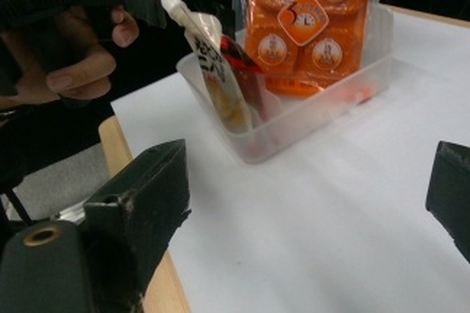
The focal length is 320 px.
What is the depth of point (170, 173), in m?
0.075
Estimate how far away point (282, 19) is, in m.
0.386
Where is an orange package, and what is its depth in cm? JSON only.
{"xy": [308, 5], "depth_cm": 37.6}
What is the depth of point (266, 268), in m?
0.256
